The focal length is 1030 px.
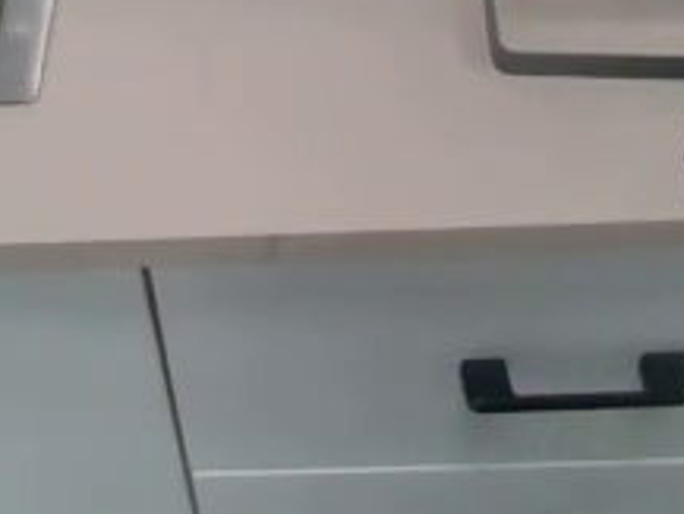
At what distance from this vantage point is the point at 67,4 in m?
0.409

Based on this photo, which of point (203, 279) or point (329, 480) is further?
point (329, 480)

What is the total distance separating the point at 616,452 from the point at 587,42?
24.2 cm

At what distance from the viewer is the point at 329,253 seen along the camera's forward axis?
0.353m

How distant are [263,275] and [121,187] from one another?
0.203 feet

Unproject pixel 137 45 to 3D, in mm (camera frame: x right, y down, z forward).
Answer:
(-81, -84, 397)

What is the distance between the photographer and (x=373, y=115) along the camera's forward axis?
380mm

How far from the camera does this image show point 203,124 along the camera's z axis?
14.67 inches

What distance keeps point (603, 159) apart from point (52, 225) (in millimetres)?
195

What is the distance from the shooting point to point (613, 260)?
1.298ft

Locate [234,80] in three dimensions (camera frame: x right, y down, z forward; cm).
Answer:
(-4.1, -6.8, 38.8)

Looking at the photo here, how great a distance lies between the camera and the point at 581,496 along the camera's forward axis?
0.608 meters

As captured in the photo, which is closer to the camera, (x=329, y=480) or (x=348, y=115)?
(x=348, y=115)

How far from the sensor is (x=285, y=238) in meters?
0.347

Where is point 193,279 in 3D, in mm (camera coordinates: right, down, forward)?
(-55, 8, 375)

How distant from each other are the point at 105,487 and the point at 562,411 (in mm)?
238

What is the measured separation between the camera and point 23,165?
357 mm

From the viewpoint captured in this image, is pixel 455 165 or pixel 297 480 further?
pixel 297 480

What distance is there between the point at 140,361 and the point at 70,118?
0.364ft

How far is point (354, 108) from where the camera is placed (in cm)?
38.2

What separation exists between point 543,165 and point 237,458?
237mm
